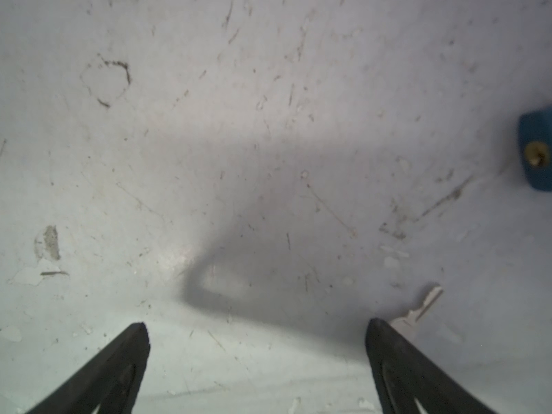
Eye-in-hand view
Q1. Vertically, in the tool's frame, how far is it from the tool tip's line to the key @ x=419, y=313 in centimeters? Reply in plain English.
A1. Moving 0.6 cm up aligns it.

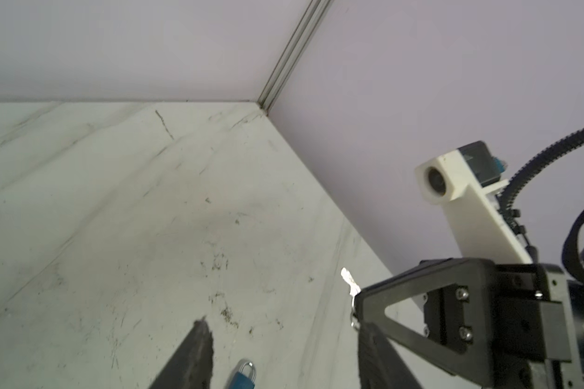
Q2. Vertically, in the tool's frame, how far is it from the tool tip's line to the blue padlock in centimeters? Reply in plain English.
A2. Moving 26.7 cm down aligns it.

